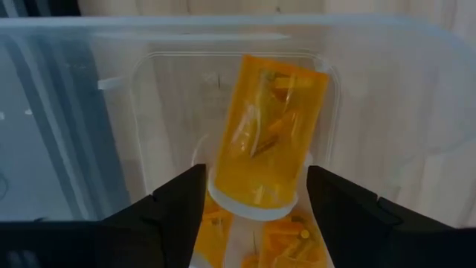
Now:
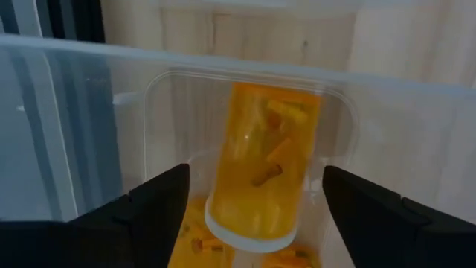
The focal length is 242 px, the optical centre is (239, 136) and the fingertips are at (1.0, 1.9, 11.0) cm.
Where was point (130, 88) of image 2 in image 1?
[115, 73]
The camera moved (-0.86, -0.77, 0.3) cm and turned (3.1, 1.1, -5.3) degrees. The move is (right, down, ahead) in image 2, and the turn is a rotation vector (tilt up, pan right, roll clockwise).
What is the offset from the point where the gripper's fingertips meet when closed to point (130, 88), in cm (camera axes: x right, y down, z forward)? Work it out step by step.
Same point in image 1: (115, 73)
Lens distortion: small
Corrected for the turn = (115, 73) rotated by (-3.1, -1.1, 5.3) degrees = (117, 75)
Disparity in x = 117 - 130 = -13 px
Pixels from centre = 117 - 239 = -122 px
Depth = (focal length · move right - pixels from centre · move ahead) / disparity = (242 · (-0.86) - (-122) · 0.3) / (-13) = (-208.12 - (-36.6)) / (-13) = -171.52 / (-13) = 13.2 cm
Right of the camera = (x - centre x) · depth / focal length = (130 - 239) · 13.2 / 242 = -5.9 cm
Down from the camera = (y - centre y) · depth / focal length = (88 - 136) · 13.2 / 242 = -2.6 cm
From the fingertips = (right, down, depth) - fingertips = (-5.9, -2.6, 13.2) - (1.0, 1.9, 11.0) = (-6.9, -4.5, 2.2) cm
If I closed now, would that point be between the fingertips? no
